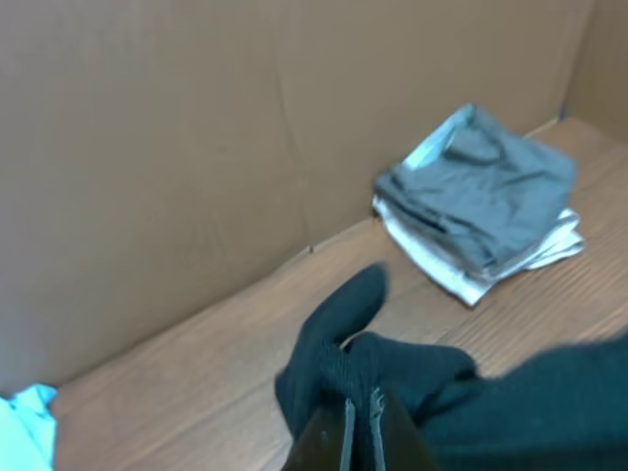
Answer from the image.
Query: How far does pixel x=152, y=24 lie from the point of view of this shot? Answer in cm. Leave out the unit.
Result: 47.5
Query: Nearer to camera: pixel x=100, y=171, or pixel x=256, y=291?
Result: pixel x=100, y=171
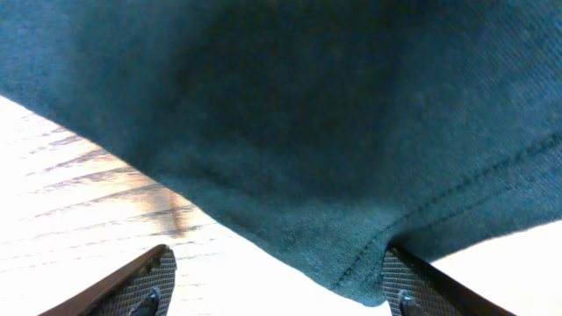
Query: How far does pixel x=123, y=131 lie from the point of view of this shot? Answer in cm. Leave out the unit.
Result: 8.7
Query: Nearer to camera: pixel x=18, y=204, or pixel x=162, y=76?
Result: pixel x=162, y=76
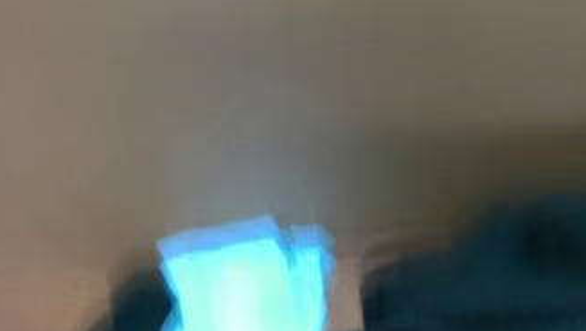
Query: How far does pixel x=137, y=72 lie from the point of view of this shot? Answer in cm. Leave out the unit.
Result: 39.1
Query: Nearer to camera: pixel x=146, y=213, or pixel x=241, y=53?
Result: pixel x=241, y=53
